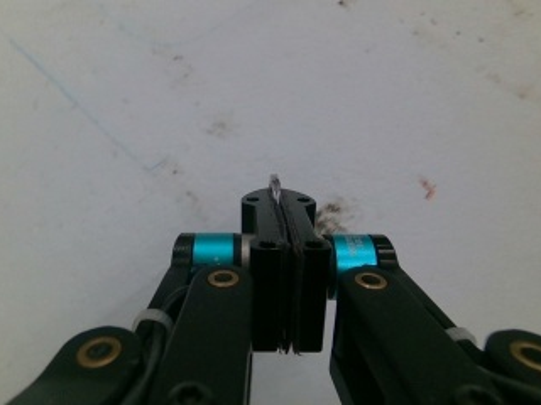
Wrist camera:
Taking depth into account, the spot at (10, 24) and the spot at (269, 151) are 17.9 cm apart.
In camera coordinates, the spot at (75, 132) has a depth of 18.1 cm.
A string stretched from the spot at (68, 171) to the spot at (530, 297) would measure 21.8 cm.
